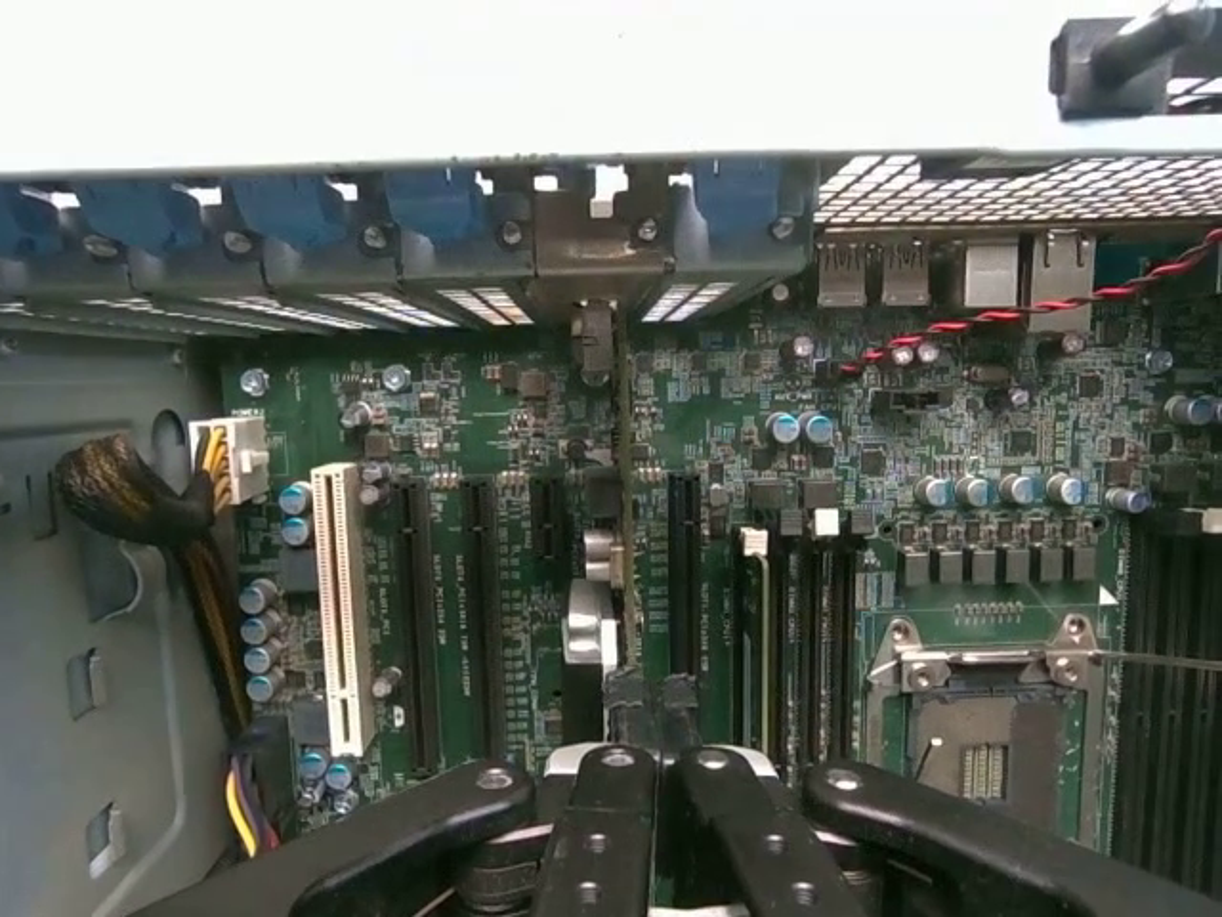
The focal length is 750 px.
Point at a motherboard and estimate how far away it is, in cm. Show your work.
Location: (812, 507)
Edge pixels: (239, 563), (1127, 563)
Size in pixels = 1127 - 239 = 888 px
Physical size ≈ 27.5 cm
Distance = focal length × physical size / size in pixels = 750 × 27.5 / 888 = 23.2 cm
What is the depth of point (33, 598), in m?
0.16
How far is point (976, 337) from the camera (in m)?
0.22
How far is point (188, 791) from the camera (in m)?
0.21
